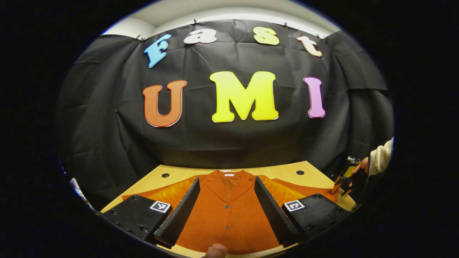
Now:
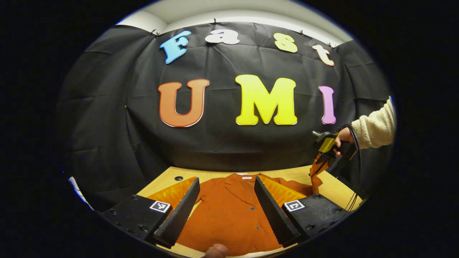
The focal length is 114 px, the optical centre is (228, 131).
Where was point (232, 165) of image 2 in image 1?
[216, 162]
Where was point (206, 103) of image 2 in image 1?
[184, 103]
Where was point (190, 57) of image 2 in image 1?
[169, 60]
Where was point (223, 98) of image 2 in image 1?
[200, 97]
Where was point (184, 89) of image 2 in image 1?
[164, 91]
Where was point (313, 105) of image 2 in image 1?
[297, 98]
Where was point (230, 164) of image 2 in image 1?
[213, 161]
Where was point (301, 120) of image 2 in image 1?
[284, 114]
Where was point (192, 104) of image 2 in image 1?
[172, 104]
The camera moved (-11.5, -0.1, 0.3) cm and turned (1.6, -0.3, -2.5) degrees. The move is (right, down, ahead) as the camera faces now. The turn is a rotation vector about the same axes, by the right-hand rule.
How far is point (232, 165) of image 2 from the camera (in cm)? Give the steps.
Match in image 1: (216, 162)
Lens distortion: too large to triangulate
Estimated depth ≈ 68.4 cm
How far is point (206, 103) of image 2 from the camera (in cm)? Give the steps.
Match in image 1: (184, 103)
Lens distortion: too large to triangulate
Estimated depth ≈ 59.1 cm
